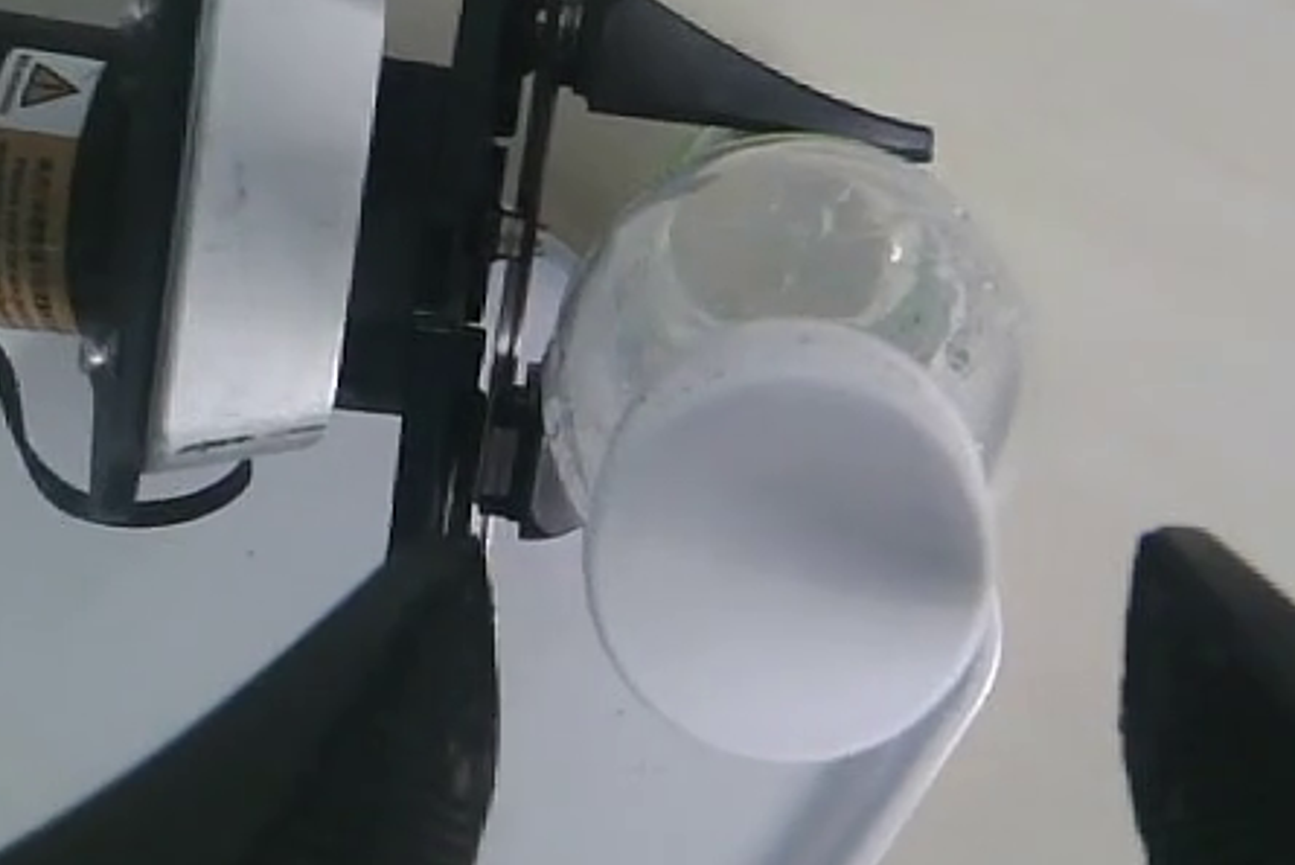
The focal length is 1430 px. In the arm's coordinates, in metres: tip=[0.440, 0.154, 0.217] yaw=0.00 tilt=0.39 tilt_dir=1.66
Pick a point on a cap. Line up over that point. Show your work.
Cap: pixel (790, 572)
Going straight down, the gripper lands at: (818, 607)
Offset right in the image ≈ -0.002 m
Offset up in the image ≈ 0.003 m
Image right, in the arm's axes = (cos(yaw), sin(yaw)) = (cos(0.00), sin(0.00)) = (1.000, 0.000)
Image up, in the arm's axes = (-sin(yaw), cos(yaw)) = (0.000, 1.000)
Move = offset right * image right + offset up * image up = -0.002 * (1.000, 0.000) + 0.003 * (0.000, 1.000) = (-0.002, 0.003) m
New position = tip + move = (0.440, 0.154) + (-0.002, 0.003) = (0.438, 0.157) m
Distance to move = sqrt((-0.002)^2 + 0.003^2) = 0.004 m
Lined up already (within 0.02 m)? 0.004 < 0.02, so yes
